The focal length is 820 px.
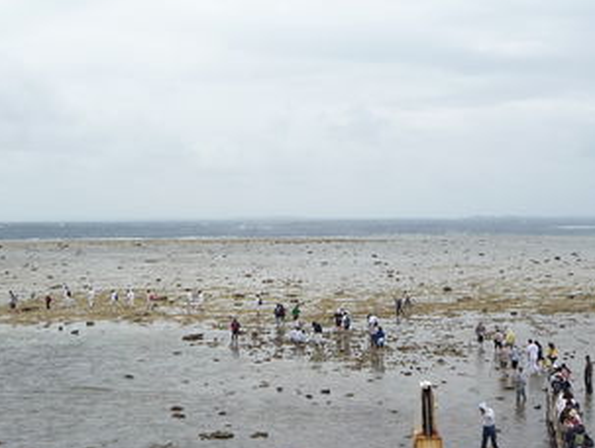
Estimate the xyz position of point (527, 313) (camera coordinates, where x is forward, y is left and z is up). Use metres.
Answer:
(52.53, -15.19, -5.91)

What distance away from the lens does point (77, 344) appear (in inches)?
1791

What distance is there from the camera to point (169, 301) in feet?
207

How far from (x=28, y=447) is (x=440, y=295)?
42338 mm

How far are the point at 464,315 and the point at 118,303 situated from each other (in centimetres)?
2546

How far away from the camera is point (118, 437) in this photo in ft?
89.0

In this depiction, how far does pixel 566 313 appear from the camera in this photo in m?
52.2

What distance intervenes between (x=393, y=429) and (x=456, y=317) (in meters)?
26.3

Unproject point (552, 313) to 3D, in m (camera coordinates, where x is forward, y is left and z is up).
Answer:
(52.32, -16.87, -5.90)

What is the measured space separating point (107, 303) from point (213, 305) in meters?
7.68

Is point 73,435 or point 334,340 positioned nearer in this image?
point 73,435

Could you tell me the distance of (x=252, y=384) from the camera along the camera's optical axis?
34129 mm

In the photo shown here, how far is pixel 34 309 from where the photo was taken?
195 ft

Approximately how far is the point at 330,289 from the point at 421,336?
26873 mm

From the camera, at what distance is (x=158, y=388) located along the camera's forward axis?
1339 inches

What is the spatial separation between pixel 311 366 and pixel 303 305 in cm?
2214

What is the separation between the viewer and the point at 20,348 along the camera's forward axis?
4481 centimetres

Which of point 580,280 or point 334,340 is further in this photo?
point 580,280

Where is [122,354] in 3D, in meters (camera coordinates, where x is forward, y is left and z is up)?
(42.22, 8.70, -6.67)

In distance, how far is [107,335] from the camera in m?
48.5

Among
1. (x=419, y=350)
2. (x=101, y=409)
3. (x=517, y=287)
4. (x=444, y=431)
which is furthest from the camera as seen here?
(x=517, y=287)

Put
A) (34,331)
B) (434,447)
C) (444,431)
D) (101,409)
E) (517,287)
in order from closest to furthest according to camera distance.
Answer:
1. (434,447)
2. (444,431)
3. (101,409)
4. (34,331)
5. (517,287)

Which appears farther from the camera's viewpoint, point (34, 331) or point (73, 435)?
point (34, 331)
